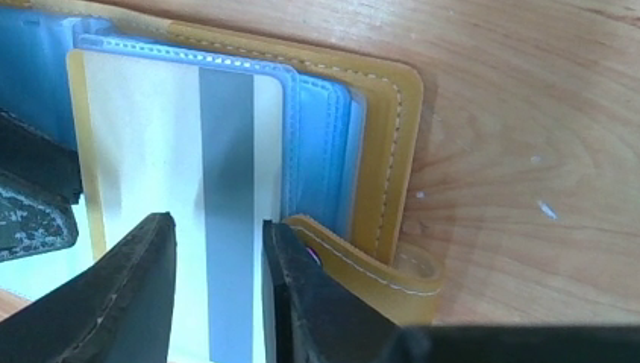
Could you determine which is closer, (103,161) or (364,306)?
(364,306)

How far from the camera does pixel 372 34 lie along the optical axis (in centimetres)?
13.0

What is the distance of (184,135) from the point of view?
148 mm

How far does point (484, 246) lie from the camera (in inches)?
5.58

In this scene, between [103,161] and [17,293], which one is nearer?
[103,161]

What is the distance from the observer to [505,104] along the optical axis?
0.415ft

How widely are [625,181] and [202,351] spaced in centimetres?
11.2

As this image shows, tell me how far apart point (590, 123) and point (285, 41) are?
6.1 cm

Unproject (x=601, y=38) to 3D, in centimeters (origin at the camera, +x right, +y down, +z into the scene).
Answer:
(4.7, -2.4, 11.5)

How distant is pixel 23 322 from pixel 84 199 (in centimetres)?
9.1

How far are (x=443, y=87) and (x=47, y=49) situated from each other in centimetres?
9.8

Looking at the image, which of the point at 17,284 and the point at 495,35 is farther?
the point at 17,284

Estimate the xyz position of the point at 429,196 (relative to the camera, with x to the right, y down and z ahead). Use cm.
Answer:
(2.3, 0.3, 14.1)

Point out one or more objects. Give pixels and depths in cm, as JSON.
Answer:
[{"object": "holder", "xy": [385, 117], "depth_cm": 13.4}, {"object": "striped card", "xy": [129, 117], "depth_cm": 15.0}]

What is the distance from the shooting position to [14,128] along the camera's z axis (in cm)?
15.6

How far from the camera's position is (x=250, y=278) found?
16.2cm

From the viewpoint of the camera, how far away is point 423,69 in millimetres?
129

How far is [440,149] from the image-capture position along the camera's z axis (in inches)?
5.34
